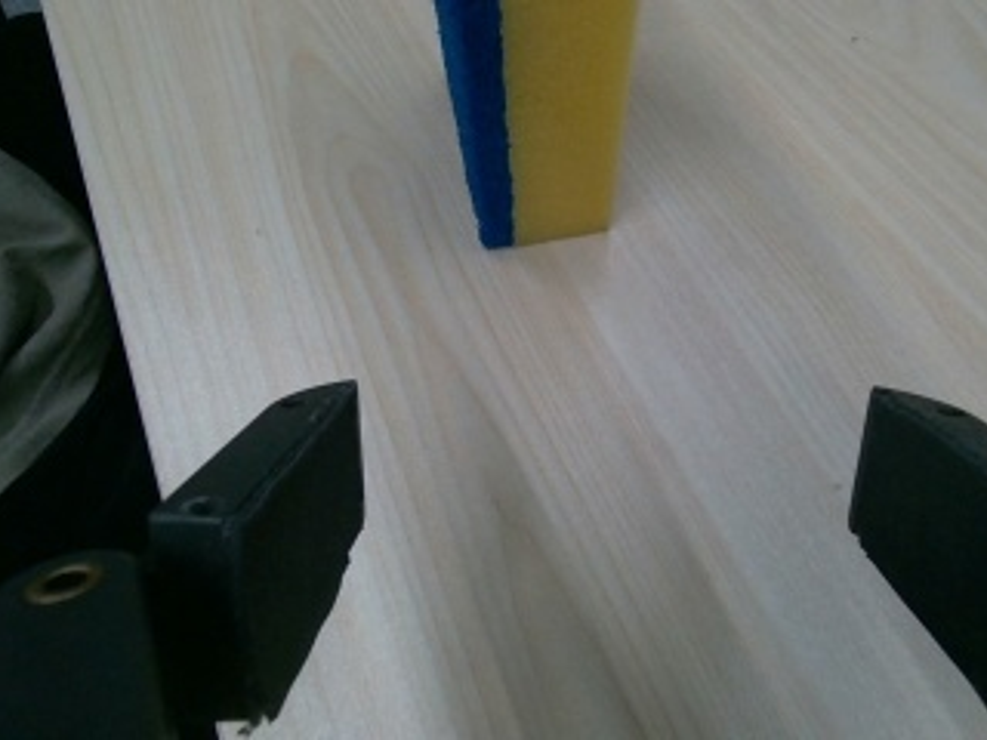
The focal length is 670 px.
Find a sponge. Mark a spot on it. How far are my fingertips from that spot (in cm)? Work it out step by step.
Where the fingertips would meet: at (594, 408), depth ≈ 11.2 cm
Sponge: at (535, 53), depth ≈ 13.1 cm
Forward = object depth - fingertip depth = 13.1 - 11.2 = 1.9 cm
Right of the fingertips ≈ -1.0 cm
Down from the fingertips ≈ -6.8 cm
Straight-line distance = sqrt(forward^2 + right^2 + down^2) = sqrt(1.9^2 + (-1.0)^2 + (-6.8)^2) = 7.1 cm
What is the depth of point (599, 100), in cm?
14.3
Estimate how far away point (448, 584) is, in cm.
14.1
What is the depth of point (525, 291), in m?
0.17
